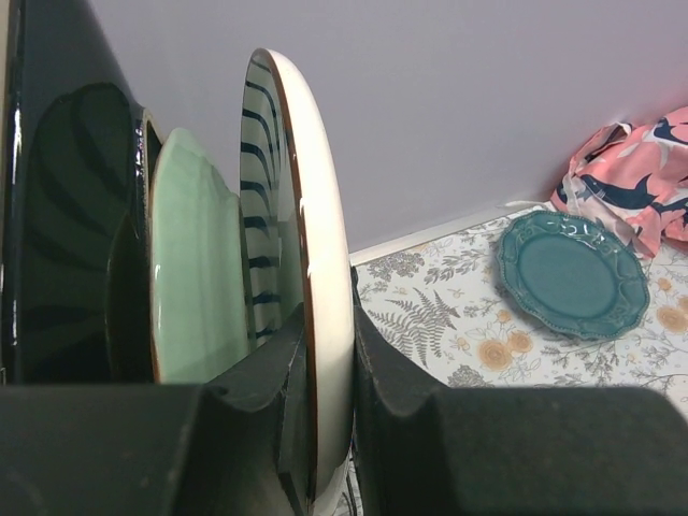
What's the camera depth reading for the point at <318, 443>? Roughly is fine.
Depth: 4 inches.
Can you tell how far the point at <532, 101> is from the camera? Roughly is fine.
Looks like 20 inches.
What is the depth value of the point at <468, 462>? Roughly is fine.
The depth is 1 inch.
